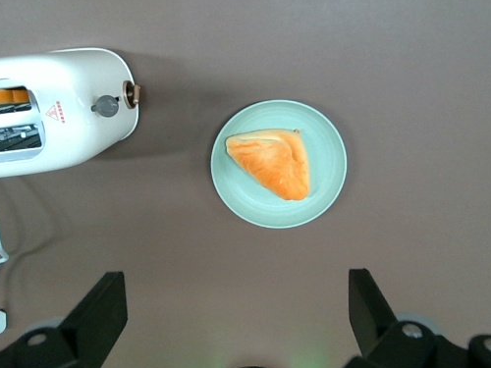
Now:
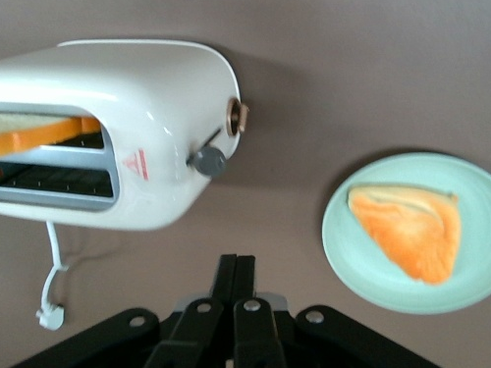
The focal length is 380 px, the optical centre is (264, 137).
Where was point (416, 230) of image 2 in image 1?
[272, 154]
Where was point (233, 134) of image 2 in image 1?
[131, 107]
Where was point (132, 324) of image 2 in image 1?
on the gripper
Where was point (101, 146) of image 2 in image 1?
[29, 108]
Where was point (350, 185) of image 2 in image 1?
[225, 137]
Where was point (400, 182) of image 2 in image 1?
[259, 127]
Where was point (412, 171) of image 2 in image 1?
[266, 117]
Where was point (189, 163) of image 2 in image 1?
[93, 109]
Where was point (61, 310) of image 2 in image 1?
[3, 314]
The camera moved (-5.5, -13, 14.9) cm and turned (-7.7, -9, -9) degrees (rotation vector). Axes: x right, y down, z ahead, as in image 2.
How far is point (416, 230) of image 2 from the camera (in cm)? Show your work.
In image 1: (272, 154)
Lens distortion: small
With the camera's turn undone = (272, 154) rotated by (7.7, 9, 9) degrees = (334, 109)
Shift in y = 109 − 230 = -121 px
Pixels from centre = 109 − 137 = -28 px
Depth = (focal length × move down − pixels from centre × move ahead) / shift = (380 × (-13) − (-28) × 14.9) / (-121) = (-4940 − (-417.2)) / (-121) = -4522.8 / (-121) = 37.4 cm
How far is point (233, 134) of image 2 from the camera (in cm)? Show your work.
In image 1: (131, 107)
Lens distortion: small
With the camera's turn undone = (131, 107) rotated by (7.7, 9, 9) degrees = (203, 41)
Shift in y = 41 − 134 = -93 px
Pixels from centre = 41 − 137 = -96 px
Depth = (focal length × move down − pixels from centre × move ahead) / shift = (380 × (-13) − (-96) × 14.9) / (-93) = (-4940 − (-1430.4)) / (-93) = -3509.6 / (-93) = 37.7 cm
